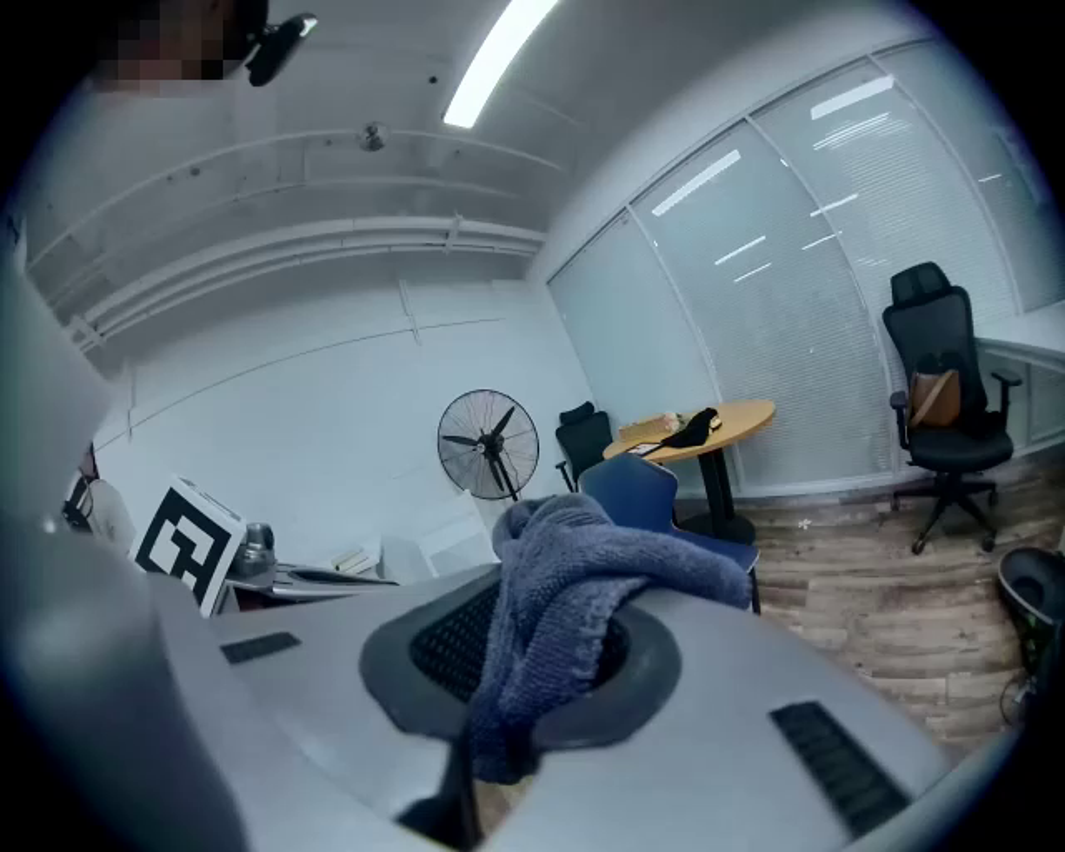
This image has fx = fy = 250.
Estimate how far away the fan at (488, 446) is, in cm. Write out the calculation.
True span ≈ 74.1 cm
Opposite edges: (488, 390), (488, 498)
Span in pixels = 498 − 390 = 108 px
Depth = focal length × true span / span in pixels = 250 × 74.1 / 108 = 171.5 cm
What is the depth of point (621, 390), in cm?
209.5
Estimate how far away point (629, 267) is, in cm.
164.8
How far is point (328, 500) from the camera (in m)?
1.336
